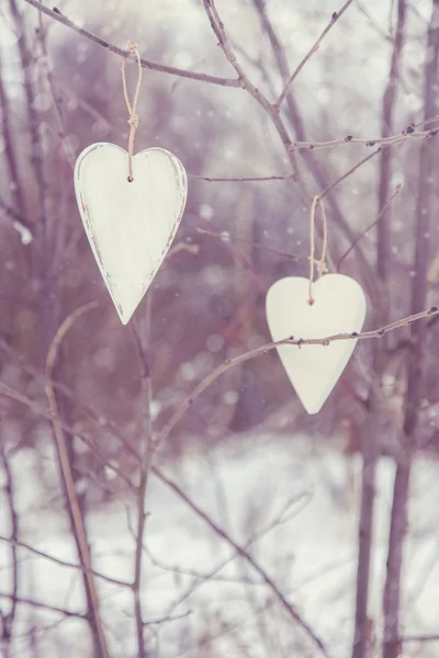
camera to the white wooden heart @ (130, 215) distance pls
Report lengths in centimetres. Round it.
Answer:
Approximately 54cm
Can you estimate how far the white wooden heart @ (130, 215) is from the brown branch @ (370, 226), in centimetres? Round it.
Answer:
Approximately 16cm
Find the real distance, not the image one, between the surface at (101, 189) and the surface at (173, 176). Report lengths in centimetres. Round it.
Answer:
Approximately 4cm
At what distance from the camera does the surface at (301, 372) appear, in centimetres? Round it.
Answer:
Approximately 61cm
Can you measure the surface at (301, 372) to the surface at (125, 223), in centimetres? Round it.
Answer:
Approximately 15cm
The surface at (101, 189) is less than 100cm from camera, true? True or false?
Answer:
True
